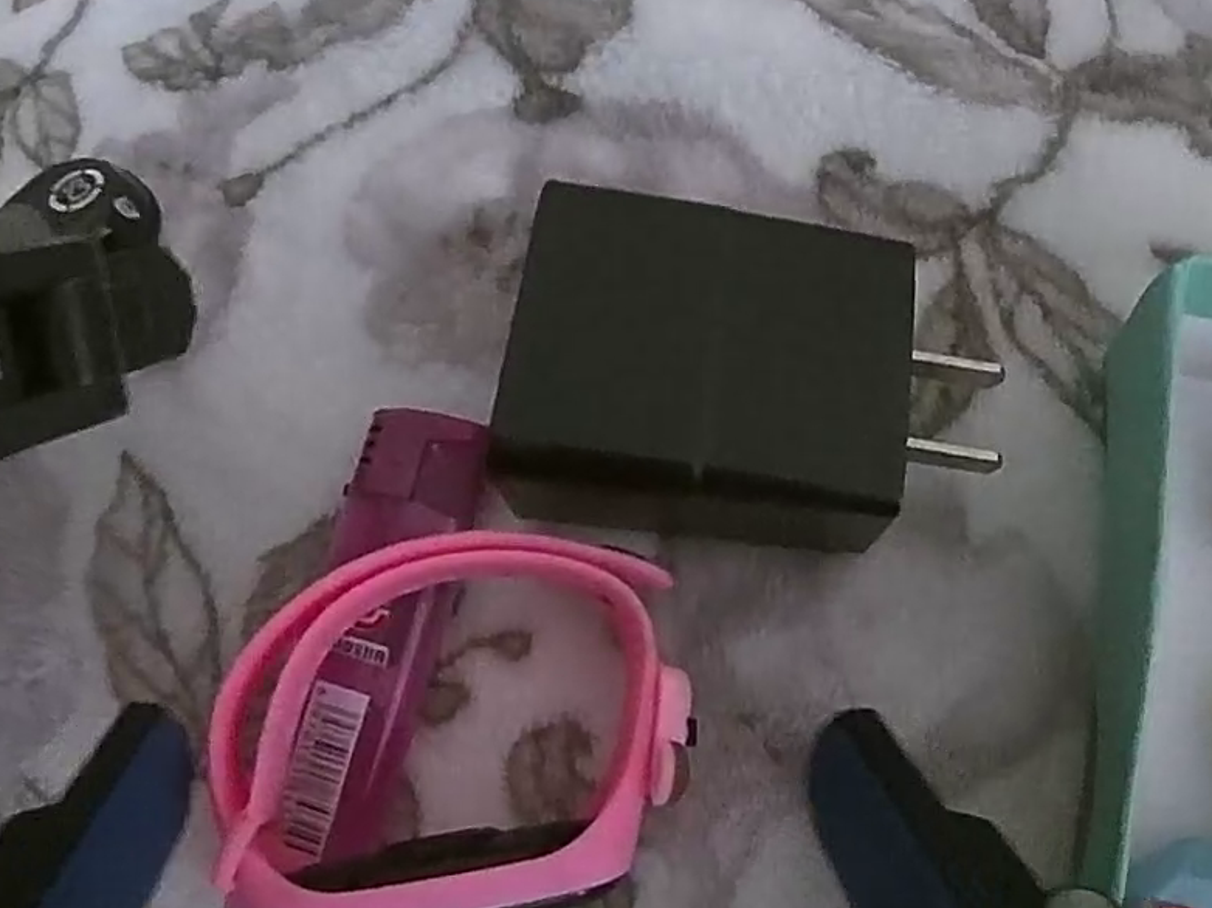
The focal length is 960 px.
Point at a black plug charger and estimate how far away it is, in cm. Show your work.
Location: (701, 388)
Edge pixels: (508, 344), (912, 406)
Apparent size = √((912 - 508)² + (406 - 344)²) = 409 px
Physical size ≈ 5.1 cm
Distance = focal length · physical size / apparent size = 960 · 5.1 / 409 = 12.0 cm
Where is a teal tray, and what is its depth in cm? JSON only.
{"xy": [1135, 481], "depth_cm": 10.1}
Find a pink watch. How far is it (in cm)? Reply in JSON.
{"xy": [461, 760], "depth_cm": 13.2}
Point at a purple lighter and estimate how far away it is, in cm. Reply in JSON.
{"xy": [399, 589], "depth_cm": 11.8}
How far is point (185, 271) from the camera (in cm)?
16.1
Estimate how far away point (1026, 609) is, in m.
0.119
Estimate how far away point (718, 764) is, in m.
0.123
